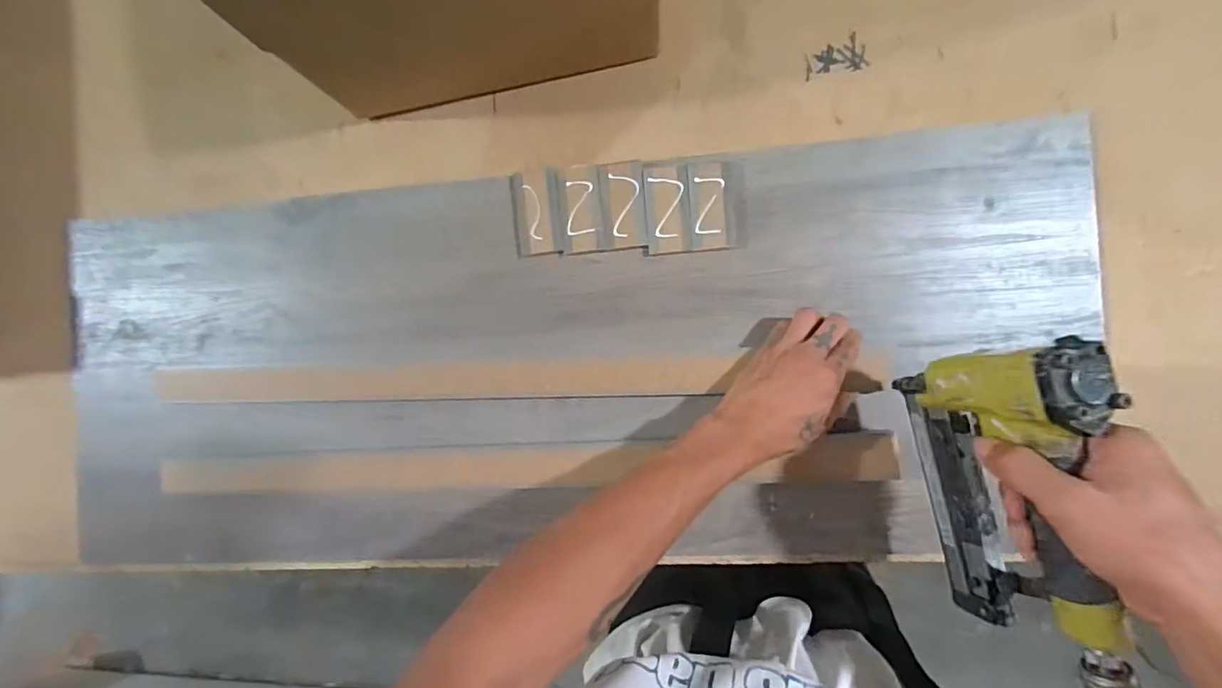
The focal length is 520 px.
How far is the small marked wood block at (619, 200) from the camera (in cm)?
48.1
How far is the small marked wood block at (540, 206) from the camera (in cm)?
49.0
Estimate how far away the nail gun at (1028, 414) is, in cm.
33.2
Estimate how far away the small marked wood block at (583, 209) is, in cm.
48.7
